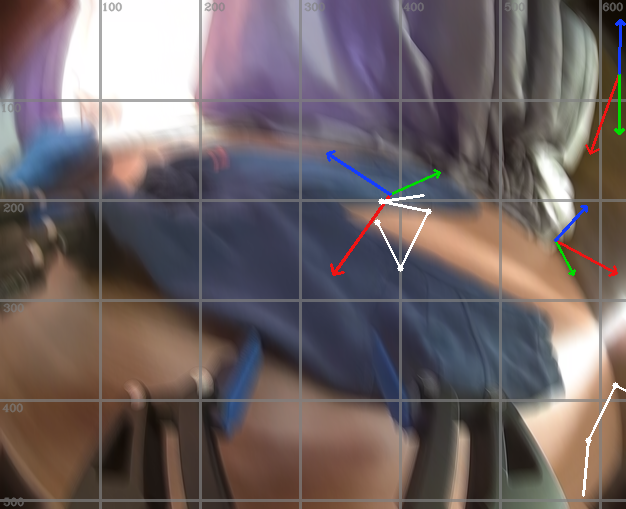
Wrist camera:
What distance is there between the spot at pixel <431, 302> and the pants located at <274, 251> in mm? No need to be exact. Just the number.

122

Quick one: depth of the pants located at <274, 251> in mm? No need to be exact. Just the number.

165

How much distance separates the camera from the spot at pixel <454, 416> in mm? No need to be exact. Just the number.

54

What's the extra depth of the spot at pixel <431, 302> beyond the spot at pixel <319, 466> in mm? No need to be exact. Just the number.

77

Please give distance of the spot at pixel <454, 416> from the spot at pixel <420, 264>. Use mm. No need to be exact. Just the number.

157

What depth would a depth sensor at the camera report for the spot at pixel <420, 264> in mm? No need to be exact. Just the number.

195

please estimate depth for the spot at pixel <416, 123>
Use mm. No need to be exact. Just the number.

368

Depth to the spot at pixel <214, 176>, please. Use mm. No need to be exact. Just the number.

241

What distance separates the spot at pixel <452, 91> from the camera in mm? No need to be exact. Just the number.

267

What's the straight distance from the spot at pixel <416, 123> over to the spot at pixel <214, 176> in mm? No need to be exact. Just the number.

372

